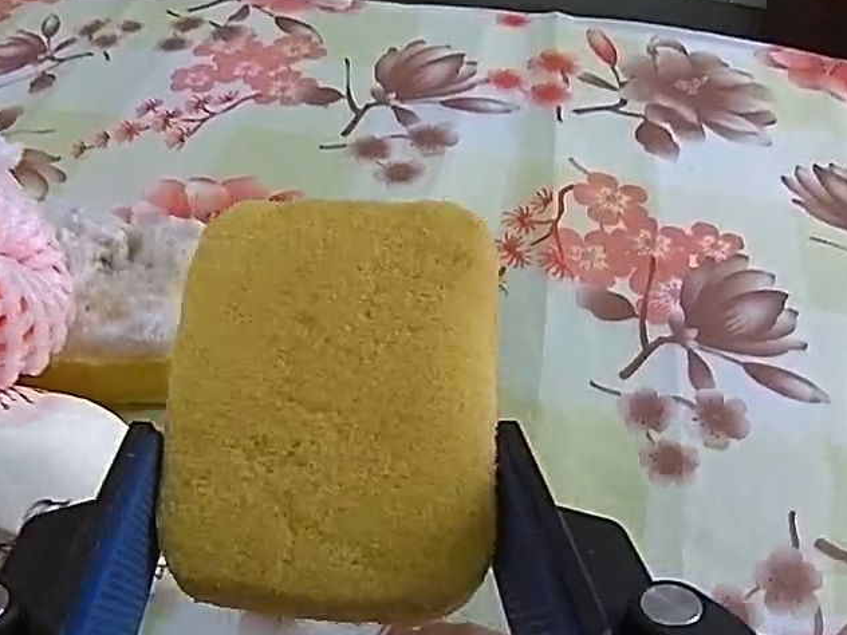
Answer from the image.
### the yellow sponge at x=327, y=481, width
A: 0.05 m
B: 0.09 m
A

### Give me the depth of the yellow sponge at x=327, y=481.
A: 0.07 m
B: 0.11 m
B

